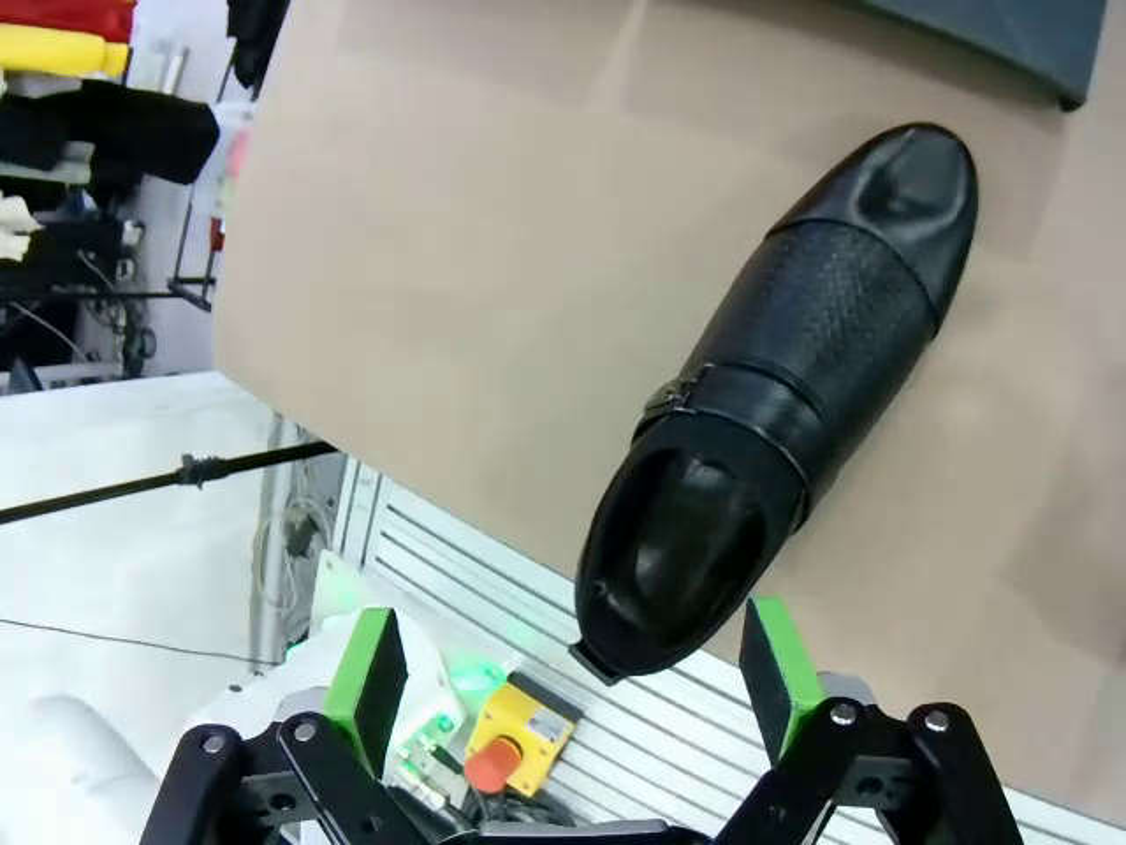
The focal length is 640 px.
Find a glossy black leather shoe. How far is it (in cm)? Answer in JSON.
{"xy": [815, 338], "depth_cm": 22.4}
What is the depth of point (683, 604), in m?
0.24
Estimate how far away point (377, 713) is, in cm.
11.6
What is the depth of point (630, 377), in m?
0.33
